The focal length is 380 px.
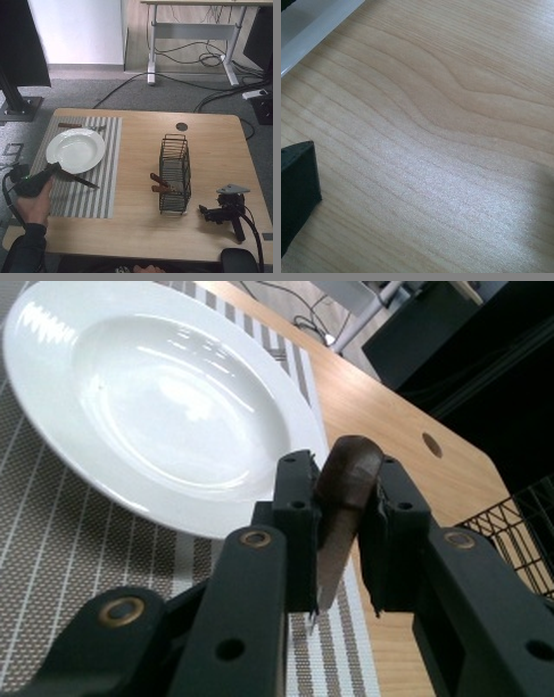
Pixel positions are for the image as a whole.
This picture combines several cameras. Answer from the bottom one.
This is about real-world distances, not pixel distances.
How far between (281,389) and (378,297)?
1926 mm

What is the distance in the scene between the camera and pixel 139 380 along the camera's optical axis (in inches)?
10.49

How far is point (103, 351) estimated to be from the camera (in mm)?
250

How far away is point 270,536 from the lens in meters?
0.077

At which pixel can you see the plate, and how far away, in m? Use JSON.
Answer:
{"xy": [162, 394], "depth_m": 0.273}

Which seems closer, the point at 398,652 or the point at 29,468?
the point at 29,468

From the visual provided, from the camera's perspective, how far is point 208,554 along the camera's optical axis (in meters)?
0.234

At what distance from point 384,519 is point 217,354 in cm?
26.7

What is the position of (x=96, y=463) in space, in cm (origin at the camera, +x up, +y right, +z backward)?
(1.2, -8.5, -18.5)

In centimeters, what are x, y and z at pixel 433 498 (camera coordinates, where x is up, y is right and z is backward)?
(-1.2, 20.4, -47.1)

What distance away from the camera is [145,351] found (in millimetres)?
280

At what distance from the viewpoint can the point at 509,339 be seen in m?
1.610

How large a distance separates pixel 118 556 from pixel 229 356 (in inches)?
7.36

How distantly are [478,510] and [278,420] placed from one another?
40.1 cm

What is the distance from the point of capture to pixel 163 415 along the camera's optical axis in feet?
0.868

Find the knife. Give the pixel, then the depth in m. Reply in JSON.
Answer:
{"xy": [337, 532], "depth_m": 0.092}

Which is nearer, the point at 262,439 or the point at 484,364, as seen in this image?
the point at 262,439

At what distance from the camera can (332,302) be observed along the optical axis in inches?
100.14

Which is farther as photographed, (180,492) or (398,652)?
(398,652)
